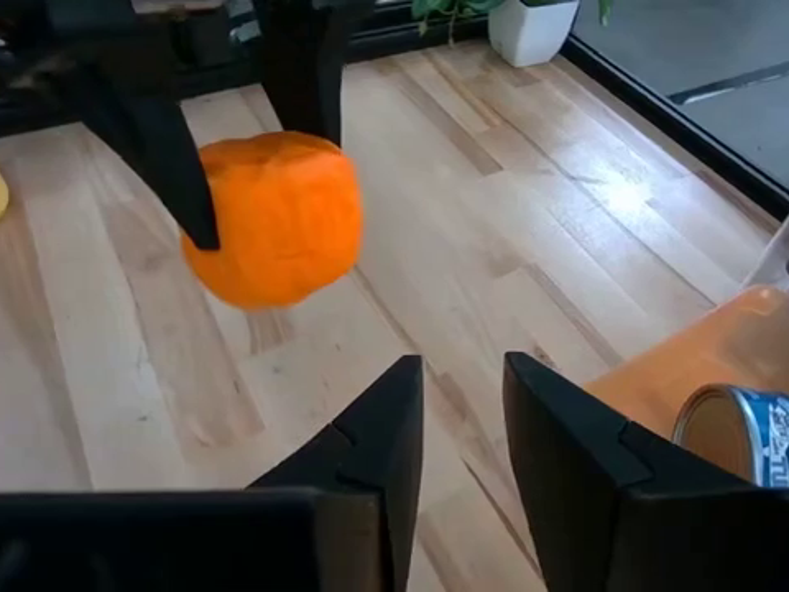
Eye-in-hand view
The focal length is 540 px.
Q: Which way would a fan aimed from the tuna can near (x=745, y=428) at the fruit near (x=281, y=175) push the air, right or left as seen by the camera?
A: left
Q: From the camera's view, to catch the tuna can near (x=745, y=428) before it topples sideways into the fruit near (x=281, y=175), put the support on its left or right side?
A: left
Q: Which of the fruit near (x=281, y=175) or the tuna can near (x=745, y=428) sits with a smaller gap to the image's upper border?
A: the fruit
